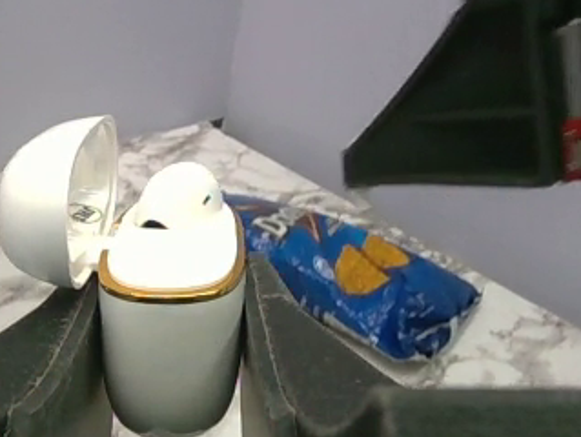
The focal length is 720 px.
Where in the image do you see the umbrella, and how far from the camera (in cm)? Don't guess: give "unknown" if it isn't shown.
unknown
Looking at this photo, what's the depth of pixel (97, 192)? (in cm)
12.7 cm
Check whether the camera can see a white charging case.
yes
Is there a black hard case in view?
no
